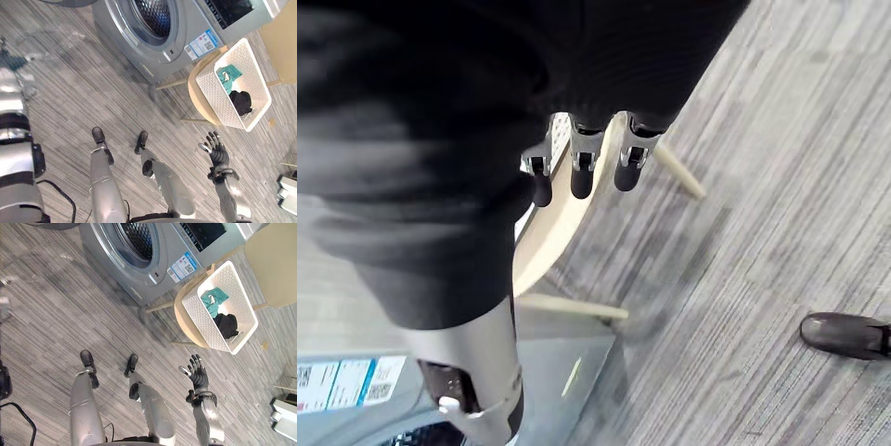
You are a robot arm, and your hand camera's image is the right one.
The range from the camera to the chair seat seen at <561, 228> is 15.0 inches.
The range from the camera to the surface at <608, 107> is 3.0 inches.
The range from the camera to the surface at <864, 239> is 19.6 inches.
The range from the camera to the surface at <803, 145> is 23.1 inches.
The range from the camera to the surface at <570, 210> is 14.9 inches.
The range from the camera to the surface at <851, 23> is 22.8 inches.
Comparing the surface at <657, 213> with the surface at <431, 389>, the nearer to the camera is the surface at <431, 389>.
